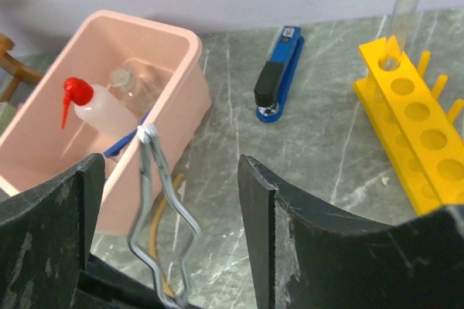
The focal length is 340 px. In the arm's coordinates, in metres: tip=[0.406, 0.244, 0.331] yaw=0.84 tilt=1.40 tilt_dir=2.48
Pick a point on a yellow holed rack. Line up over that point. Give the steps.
Yellow holed rack: at (443, 177)
Going straight down, the gripper lands at: (275, 257)
Offset right in the image ≈ 0.173 m
Offset up in the image ≈ 0.050 m
Image right, in the arm's axes = (cos(yaw), sin(yaw)) = (cos(0.84), sin(0.84)) = (0.667, 0.745)
Image up, in the arm's axes = (-sin(yaw), cos(yaw)) = (-0.745, 0.667)
Move = offset right * image right + offset up * image up = 0.173 * (0.667, 0.745) + 0.050 * (-0.745, 0.667) = (0.078, 0.162) m
Goal = tip + move = (0.406, 0.244) + (0.078, 0.162) = (0.484, 0.406) m
Distance to move = sqrt(0.078^2 + 0.162^2) = 0.180 m
Lined up before the move (within 0.02 m)? 0.180 >= 0.02, so no
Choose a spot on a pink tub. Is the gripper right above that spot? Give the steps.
Pink tub: at (117, 39)
Going straight down, the gripper lands at: (275, 257)
Offset right in the image ≈ -0.195 m
Offset up in the image ≈ 0.329 m
Image right, in the arm's axes = (cos(yaw), sin(yaw)) = (cos(0.84), sin(0.84)) = (0.667, 0.745)
Image up, in the arm's axes = (-sin(yaw), cos(yaw)) = (-0.745, 0.667)
Move = offset right * image right + offset up * image up = -0.195 * (0.667, 0.745) + 0.329 * (-0.745, 0.667) = (-0.375, 0.074) m
Goal = tip + move = (0.406, 0.244) + (-0.375, 0.074) = (0.031, 0.318) m
Distance to move = sqrt((-0.375)^2 + 0.074^2) = 0.382 m
Lined up (within 0.02 m)? 0.382 >= 0.02, so no
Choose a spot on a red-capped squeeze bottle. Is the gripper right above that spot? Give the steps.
Red-capped squeeze bottle: at (101, 111)
Going straight down, the gripper lands at: (275, 257)
Offset right in the image ≈ -0.212 m
Offset up in the image ≈ 0.199 m
Image right, in the arm's axes = (cos(yaw), sin(yaw)) = (cos(0.84), sin(0.84)) = (0.667, 0.745)
Image up, in the arm's axes = (-sin(yaw), cos(yaw)) = (-0.745, 0.667)
Move = offset right * image right + offset up * image up = -0.212 * (0.667, 0.745) + 0.199 * (-0.745, 0.667) = (-0.290, -0.025) m
Goal = tip + move = (0.406, 0.244) + (-0.290, -0.025) = (0.116, 0.219) m
Distance to move = sqrt((-0.290)^2 + (-0.025)^2) = 0.291 m
Lined up (within 0.02 m)? 0.291 >= 0.02, so no
